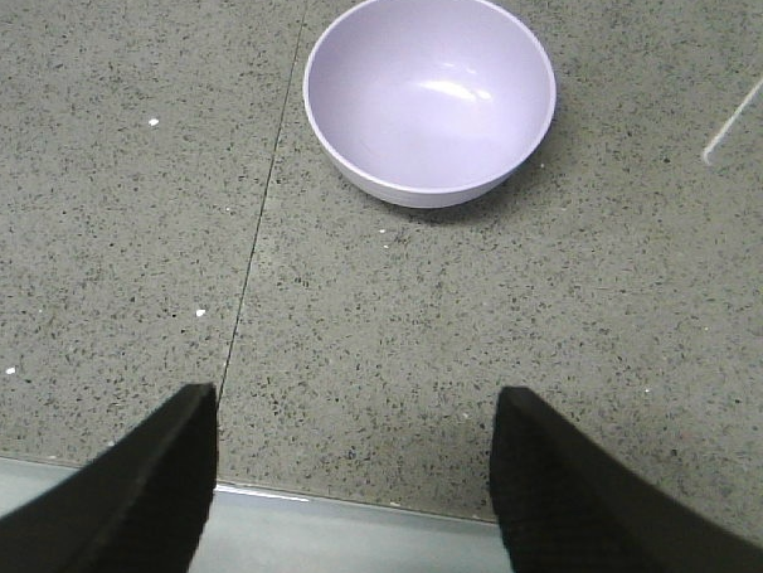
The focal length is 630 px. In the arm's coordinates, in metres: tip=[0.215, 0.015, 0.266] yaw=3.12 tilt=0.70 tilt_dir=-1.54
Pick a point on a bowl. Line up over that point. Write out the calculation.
Bowl: pixel (431, 86)
Where the gripper would land: (369, 469)
Error right in the picture ≈ 0.035 m
Error up in the picture ≈ 0.223 m
Picture right, in the arm's axes = (cos(yaw), sin(yaw)) = (cos(3.12), sin(3.12)) = (-1.000, 0.022)
Picture up, in the arm's axes = (-sin(yaw), cos(yaw)) = (-0.022, -1.000)
Move = error right × picture right + error up × picture up = 0.035 × (-1.000, 0.022) + 0.223 × (-0.022, -1.000) = (-0.040, -0.222) m
New position = tip + move = (0.215, 0.015) + (-0.040, -0.222) = (0.175, -0.207) m
Distance to move = √((-0.040)² + (-0.222)²) = 0.226 m
Lined up already (within 0.02 m)? 0.226 ≥ 0.02, so no
